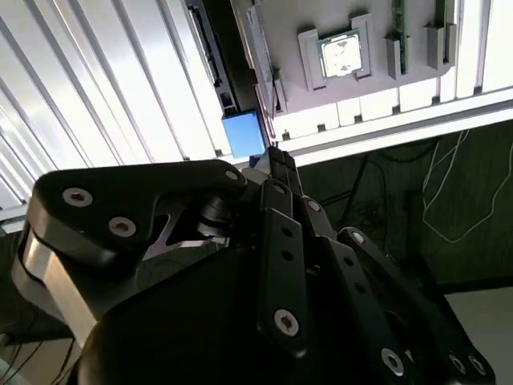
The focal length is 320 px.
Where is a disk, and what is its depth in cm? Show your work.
Location: (242, 132)
Endpoints: (238, 113), (249, 155)
Apparent size = sqrt((249 - 238)^2 + (155 - 113)^2) = 43 px
True size: about 2.6 cm
Distance = focal length * true size / apparent size = 320 * 2.6 / 43 = 19.3 cm
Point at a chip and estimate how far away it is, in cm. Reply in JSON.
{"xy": [341, 54], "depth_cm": 29.0}
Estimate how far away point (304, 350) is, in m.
0.062
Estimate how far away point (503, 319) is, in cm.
152.2
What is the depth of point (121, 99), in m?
0.342
